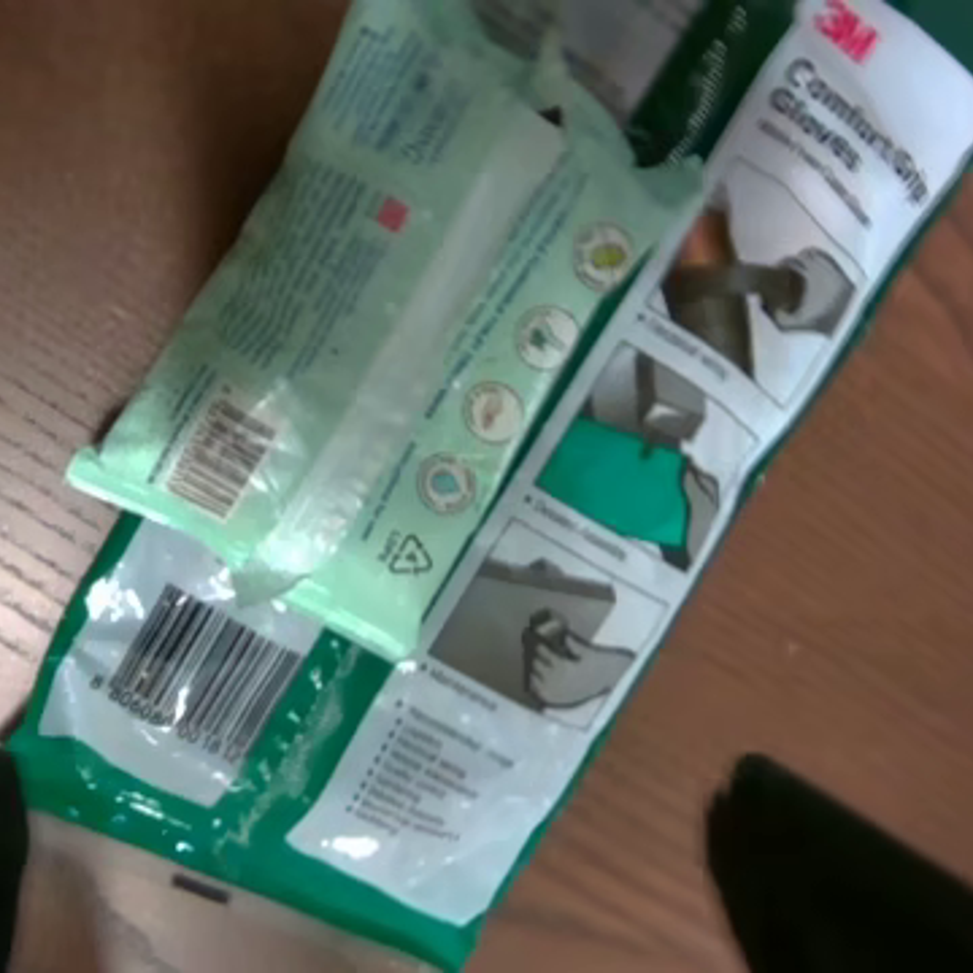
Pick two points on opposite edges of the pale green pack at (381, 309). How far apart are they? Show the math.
Physical size ≈ 6.9 cm
Opposite edges: (246, 225), (537, 407)
Apparent size = √((537 - 246)² + (407 - 225)²) = 343 px
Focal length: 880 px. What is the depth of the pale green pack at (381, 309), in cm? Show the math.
Distance from the camera = focal length × physical size / apparent size = 880 × 6.9 / 343 = 17.7 cm
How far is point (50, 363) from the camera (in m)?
0.196
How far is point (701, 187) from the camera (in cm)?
18.2
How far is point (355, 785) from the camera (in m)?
0.213
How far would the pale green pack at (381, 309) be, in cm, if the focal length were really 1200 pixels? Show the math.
Distance from the camera = focal length × physical size / apparent size = 1200 × 6.9 / 343 = 24.1 cm
